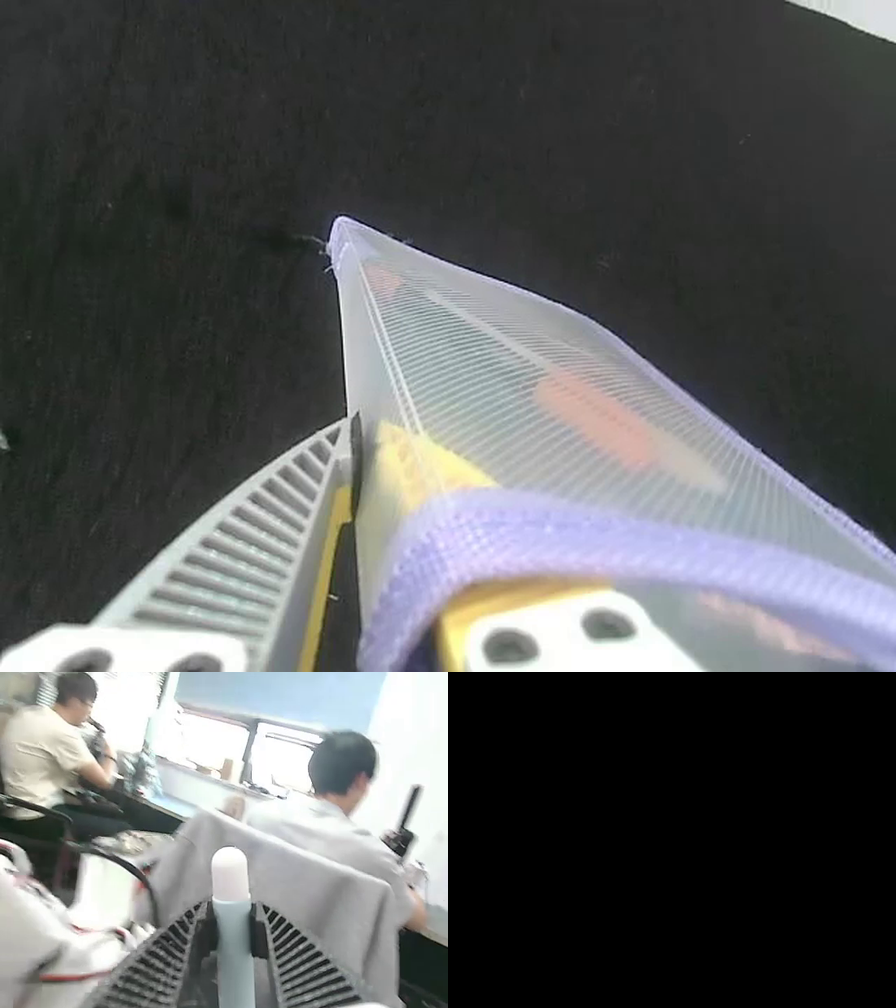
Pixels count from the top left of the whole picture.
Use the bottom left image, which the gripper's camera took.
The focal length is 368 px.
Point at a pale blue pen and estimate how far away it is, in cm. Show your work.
Location: (233, 980)
Edge pixels: (217, 947), (249, 945)
Apparent size = sqrt((249 - 217)**2 + (947 - 945)**2) = 32 px
Actual size ~ 1.1 cm
Depth = focal length * actual size / apparent size = 368 * 1.1 / 32 = 12.7 cm
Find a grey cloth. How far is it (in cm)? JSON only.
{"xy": [309, 874], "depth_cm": 76.1}
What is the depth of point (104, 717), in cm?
320.8
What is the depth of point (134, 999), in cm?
8.4
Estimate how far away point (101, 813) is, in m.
2.278
